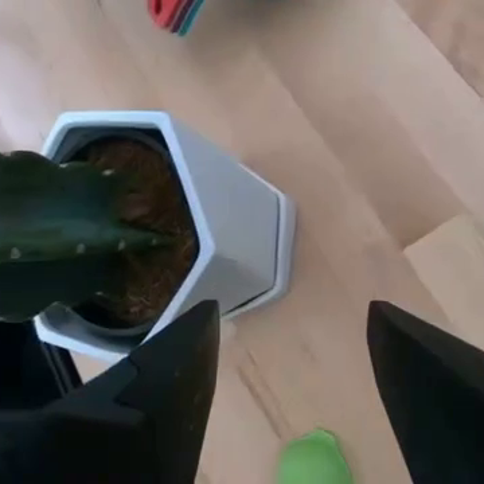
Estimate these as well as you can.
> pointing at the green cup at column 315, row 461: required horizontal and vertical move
About 1.2 in to the right and 7.7 in down.
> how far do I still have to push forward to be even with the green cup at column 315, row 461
About 5.2 in.
